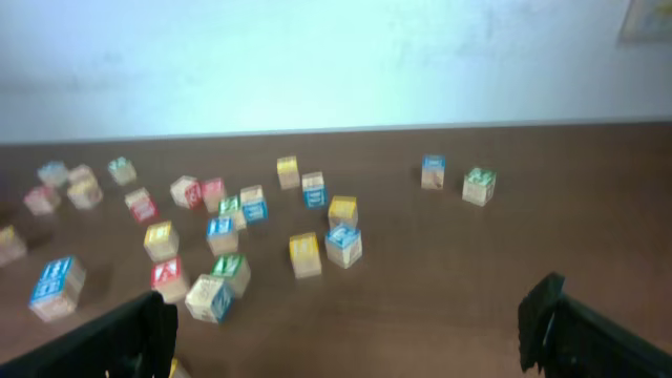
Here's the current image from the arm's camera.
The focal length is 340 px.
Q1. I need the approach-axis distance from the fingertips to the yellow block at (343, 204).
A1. 32.6 cm forward.

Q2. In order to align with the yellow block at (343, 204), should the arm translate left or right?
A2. For the yellow block at (343, 204), it's right.

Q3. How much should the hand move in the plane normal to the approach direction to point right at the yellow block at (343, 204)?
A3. Go 1.2 cm right and 13.4 cm down.

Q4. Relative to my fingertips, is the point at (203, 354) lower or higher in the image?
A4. The point at (203, 354) is lower in the image.

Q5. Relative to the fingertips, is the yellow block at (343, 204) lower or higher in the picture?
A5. In the picture, the yellow block at (343, 204) appears higher than the fingertips.

